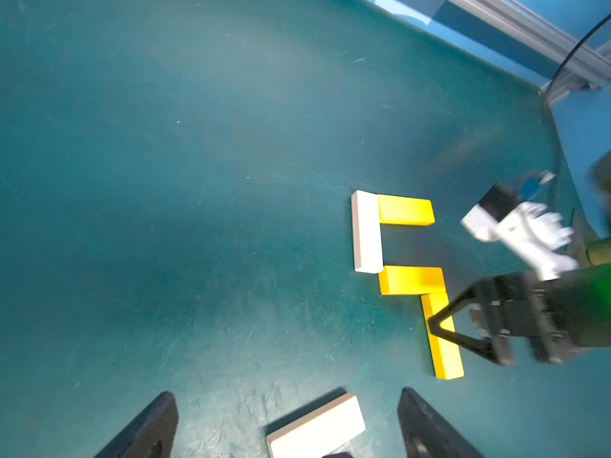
**Question:** 10 cm: is point [569, 351] farther than that from the camera? Reply YES or NO.
**Answer:** YES

**Question:** For this image, determine the depth of point [49, 413]. Tell me briefly.
**Answer:** Roughly 15.3 cm from the viewpoint.

**Question:** Compute the depth of point [77, 18] in camera coordinates. Answer in a sentence.
**Answer:** I'd estimate 22.2 cm.

**Question:** Who's farther from the camera here, point [153, 231] or point [277, 197]? Answer in a sentence.
**Answer:** Point [277, 197] lies farther out.

**Question:** Range to point [228, 373]? Answer in a sentence.
**Answer:** The camera is 20.4 cm from point [228, 373].

**Question:** depth from camera for point [112, 112]
Tell me briefly.
**Answer:** About 21.5 cm.

**Question:** how far apart point [569, 351] and point [77, 18]
Answer in a sentence.
**Answer:** That's roughly 47.4 cm.

